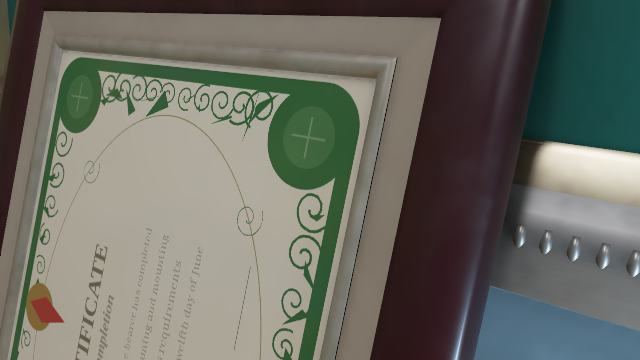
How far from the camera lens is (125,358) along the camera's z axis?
1.107 ft

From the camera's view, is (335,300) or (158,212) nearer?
(335,300)

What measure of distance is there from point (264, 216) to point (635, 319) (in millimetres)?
174

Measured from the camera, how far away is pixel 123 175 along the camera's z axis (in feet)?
1.159

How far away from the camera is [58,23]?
40.5 cm

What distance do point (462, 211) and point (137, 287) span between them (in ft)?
0.719

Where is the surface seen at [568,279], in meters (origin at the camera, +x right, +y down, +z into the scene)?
(0.103, 0.041, 0.221)

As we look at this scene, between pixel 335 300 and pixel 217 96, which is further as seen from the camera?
pixel 217 96

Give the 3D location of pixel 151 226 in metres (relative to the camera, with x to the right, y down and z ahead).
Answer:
(-0.106, 0.029, 0.334)

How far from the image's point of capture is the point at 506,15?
0.688 ft

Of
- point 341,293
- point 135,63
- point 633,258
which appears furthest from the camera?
point 135,63

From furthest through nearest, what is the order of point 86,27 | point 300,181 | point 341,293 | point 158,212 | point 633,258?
1. point 86,27
2. point 158,212
3. point 300,181
4. point 341,293
5. point 633,258

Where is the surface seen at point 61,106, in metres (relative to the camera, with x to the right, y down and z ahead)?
(-0.195, -0.055, 0.401)

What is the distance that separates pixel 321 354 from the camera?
0.830 ft

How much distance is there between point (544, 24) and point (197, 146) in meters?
0.197

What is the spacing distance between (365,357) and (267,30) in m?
0.175

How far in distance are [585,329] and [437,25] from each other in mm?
168

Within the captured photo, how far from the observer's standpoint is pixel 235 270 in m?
0.292

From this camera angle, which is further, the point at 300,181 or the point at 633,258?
the point at 300,181

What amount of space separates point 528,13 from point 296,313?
6.78 inches

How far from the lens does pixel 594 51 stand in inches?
8.77

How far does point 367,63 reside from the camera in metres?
0.250

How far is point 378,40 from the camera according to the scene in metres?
0.249
